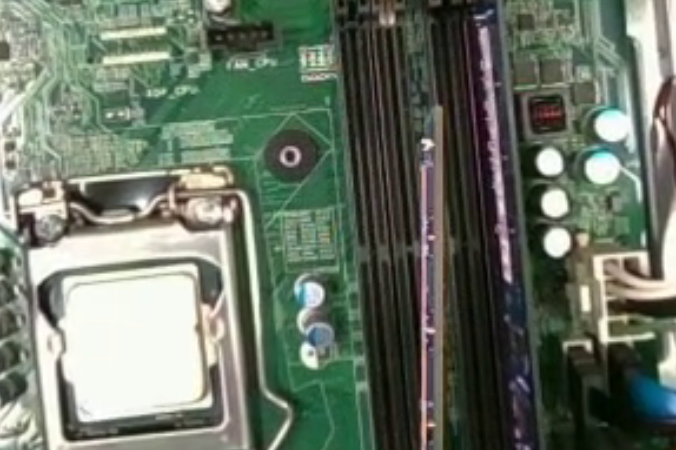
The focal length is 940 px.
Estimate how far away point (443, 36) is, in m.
0.208
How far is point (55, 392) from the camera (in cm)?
20.7
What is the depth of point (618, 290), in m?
0.191
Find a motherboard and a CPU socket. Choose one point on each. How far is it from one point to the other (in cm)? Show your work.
Motherboard: pixel (38, 321), depth ≈ 20.6 cm
CPU socket: pixel (137, 257), depth ≈ 20.8 cm
Difference across the image ≈ 2.6 cm
Depth difference = 20.8 - 20.6 = 0.2 cm
Straight-line distance = √(difference across the image² + depth difference²) = √(2.6² + 0.2²) = 2.6 cm
